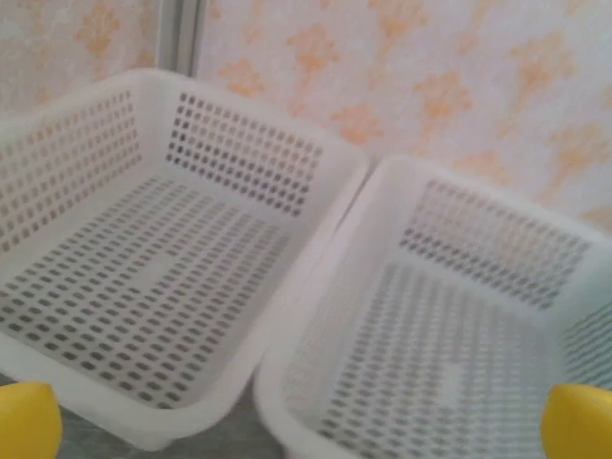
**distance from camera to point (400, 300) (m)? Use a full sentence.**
In camera coordinates, point (400, 300) has a depth of 0.479 meters.

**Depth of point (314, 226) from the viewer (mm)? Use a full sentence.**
The depth of point (314, 226) is 515 millimeters.

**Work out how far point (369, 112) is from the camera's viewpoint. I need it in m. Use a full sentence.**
The distance between the lens and point (369, 112) is 0.536 meters.

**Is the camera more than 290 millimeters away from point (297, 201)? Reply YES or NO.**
YES

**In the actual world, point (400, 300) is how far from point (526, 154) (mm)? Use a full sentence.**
The real-world distance between point (400, 300) and point (526, 154) is approximately 198 millimeters.

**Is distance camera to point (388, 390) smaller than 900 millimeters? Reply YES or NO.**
YES

